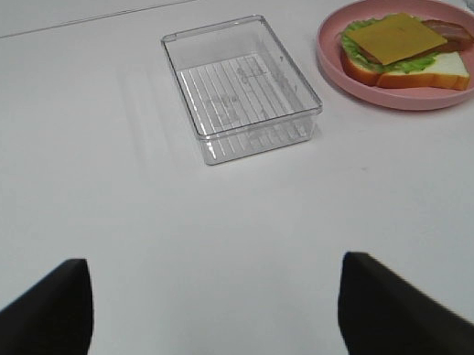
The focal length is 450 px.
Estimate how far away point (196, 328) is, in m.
0.36
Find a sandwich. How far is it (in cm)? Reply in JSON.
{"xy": [400, 50], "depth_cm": 53.0}
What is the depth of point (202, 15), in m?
0.67
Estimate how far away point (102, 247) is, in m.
0.42
